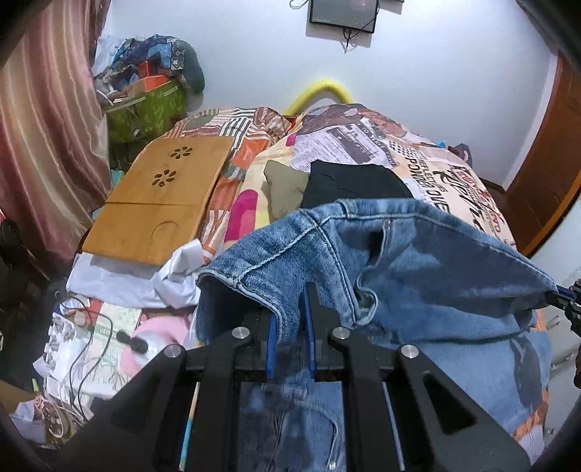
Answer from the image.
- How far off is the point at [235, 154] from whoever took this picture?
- The depth is 78.0 cm.
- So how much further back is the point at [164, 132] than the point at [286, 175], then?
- About 67.4 cm.
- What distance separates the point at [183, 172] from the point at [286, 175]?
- About 32.8 cm, straight-line.
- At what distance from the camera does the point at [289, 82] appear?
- Around 125.8 cm.
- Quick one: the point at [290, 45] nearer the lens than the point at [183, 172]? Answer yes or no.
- No
